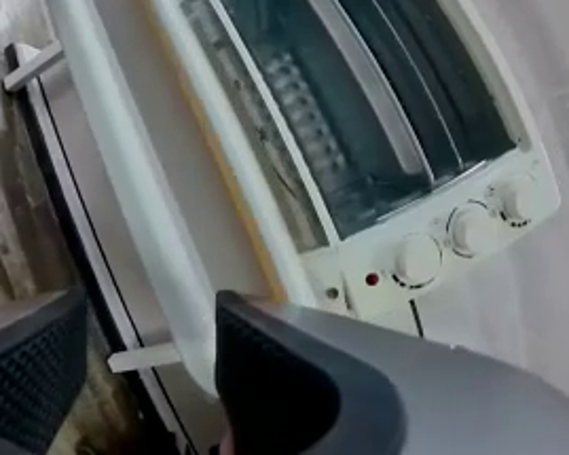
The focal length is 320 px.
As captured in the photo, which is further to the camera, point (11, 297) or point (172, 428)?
point (172, 428)

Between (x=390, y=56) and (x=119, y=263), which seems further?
(x=119, y=263)

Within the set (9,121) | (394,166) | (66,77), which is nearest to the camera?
(394,166)

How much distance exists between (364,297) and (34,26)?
178.6 cm

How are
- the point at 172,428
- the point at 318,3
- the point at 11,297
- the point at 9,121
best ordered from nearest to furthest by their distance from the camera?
the point at 318,3
the point at 11,297
the point at 9,121
the point at 172,428

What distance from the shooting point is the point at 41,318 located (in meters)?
0.074

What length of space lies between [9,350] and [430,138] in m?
0.387

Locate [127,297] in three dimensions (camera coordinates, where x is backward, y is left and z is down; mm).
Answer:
(-1085, 540, 278)

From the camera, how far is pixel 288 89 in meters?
0.535

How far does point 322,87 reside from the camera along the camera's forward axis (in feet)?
1.657

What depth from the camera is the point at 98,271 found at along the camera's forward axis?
1036 mm

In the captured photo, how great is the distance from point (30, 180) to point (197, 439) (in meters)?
1.174

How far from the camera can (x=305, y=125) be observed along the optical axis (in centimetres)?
54.8

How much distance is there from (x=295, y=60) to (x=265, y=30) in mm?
74

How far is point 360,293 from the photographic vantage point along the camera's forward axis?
1.096 ft

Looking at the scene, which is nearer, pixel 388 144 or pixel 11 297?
pixel 388 144

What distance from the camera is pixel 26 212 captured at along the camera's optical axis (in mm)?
804

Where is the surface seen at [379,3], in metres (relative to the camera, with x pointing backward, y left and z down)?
(-0.328, -0.128, -0.242)

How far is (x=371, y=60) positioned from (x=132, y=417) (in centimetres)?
126.8

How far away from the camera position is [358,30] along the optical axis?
1.082 ft

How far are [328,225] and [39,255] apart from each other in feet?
3.082

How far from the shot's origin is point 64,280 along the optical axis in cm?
91.2

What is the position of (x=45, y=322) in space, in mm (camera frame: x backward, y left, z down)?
(-74, 63, 31)
